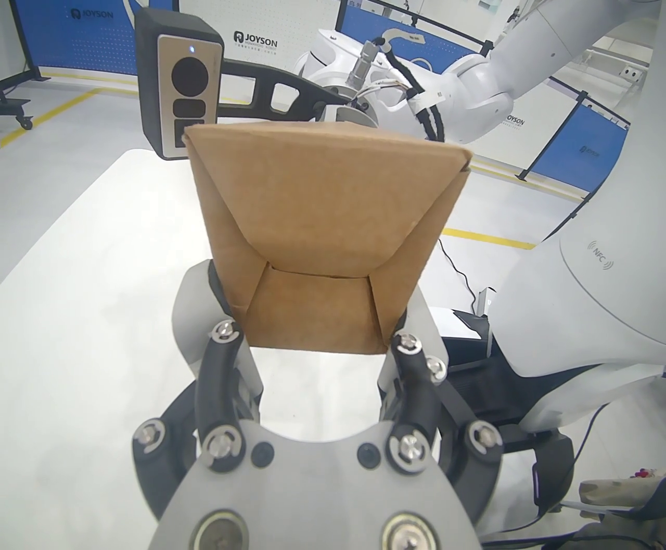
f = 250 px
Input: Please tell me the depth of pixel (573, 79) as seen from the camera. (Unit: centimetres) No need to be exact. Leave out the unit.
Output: 243
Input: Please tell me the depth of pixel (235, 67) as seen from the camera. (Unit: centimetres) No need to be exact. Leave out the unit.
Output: 14
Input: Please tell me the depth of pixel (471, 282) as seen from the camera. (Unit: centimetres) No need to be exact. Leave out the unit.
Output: 157
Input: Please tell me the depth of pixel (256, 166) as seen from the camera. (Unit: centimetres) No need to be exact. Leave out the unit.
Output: 7
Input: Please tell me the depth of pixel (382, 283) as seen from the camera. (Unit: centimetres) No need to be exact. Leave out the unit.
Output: 10
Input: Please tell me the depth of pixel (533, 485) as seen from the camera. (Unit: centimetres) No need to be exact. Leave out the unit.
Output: 52
